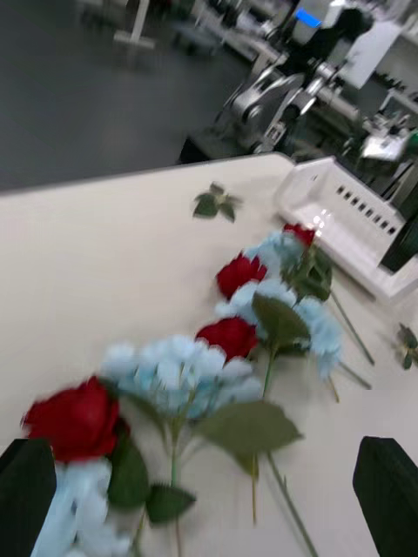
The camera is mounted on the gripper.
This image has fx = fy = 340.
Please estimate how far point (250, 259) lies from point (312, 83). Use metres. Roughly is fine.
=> Close to 1.9 m.
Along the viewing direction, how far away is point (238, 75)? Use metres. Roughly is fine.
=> Approximately 5.2 m.
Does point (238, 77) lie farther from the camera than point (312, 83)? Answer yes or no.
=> yes
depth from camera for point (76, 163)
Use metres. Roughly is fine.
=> Roughly 2.0 m.
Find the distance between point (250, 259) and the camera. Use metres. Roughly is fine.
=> The depth is 0.6 m.
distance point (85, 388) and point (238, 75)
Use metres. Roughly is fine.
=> approx 5.9 m
